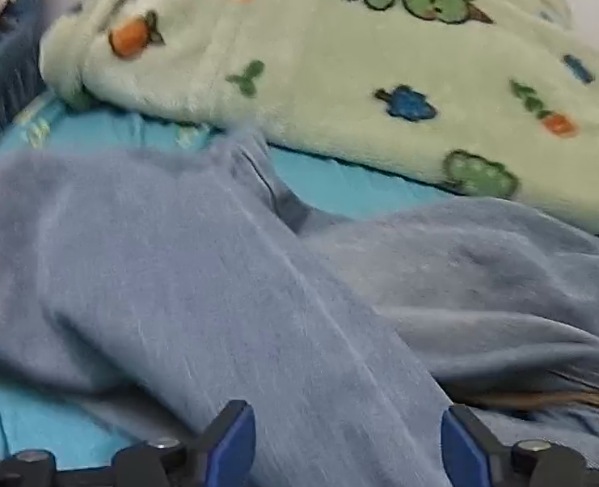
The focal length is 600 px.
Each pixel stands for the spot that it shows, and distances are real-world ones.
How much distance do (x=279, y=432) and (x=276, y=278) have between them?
0.069 m

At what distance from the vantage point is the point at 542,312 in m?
0.340

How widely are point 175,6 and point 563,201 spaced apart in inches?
17.45

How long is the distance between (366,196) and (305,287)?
0.278 meters

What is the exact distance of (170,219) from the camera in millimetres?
271

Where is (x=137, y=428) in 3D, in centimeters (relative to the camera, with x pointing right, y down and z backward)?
(-7.7, 8.5, -26.7)

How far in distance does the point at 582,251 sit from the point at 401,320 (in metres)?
0.204

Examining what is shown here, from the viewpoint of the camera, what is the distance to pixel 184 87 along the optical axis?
0.579m

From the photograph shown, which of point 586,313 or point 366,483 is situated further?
point 586,313

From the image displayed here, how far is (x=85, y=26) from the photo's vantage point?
1.887 feet

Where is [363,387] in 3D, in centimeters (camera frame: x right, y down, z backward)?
(2.4, 5.5, -22.3)

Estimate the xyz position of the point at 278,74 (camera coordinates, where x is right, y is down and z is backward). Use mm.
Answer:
(-22, -165, -574)

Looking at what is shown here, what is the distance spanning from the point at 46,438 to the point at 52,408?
0.76 inches

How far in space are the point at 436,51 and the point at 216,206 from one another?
1.352ft

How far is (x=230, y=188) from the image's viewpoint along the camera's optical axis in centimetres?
29.6

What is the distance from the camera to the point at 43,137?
1.825 feet

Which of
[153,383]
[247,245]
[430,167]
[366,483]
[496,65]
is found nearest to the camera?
[366,483]

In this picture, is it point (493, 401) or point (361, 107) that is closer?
point (493, 401)

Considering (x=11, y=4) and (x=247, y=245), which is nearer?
(x=247, y=245)

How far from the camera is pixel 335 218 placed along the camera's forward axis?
0.355 m

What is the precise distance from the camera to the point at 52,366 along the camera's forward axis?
0.871 feet

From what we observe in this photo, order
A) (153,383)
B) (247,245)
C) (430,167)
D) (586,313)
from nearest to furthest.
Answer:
(153,383), (247,245), (586,313), (430,167)

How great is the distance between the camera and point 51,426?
273mm
